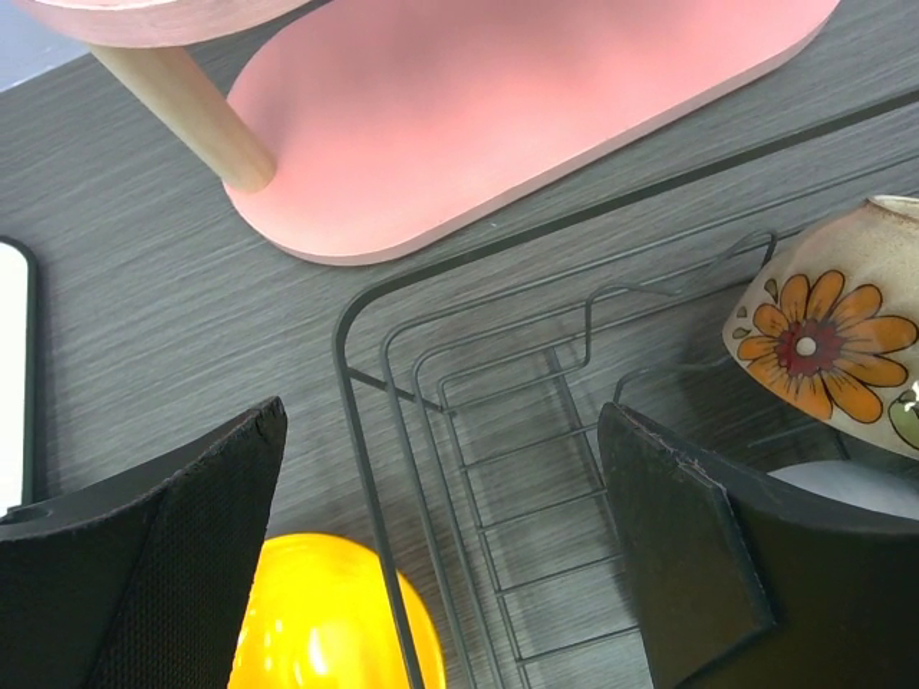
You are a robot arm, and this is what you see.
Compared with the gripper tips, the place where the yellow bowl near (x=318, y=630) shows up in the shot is lower.
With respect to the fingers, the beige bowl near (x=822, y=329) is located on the right.
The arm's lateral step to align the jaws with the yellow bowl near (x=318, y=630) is 68 mm to the left.
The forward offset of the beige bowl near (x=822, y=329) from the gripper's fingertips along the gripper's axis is 40 mm.
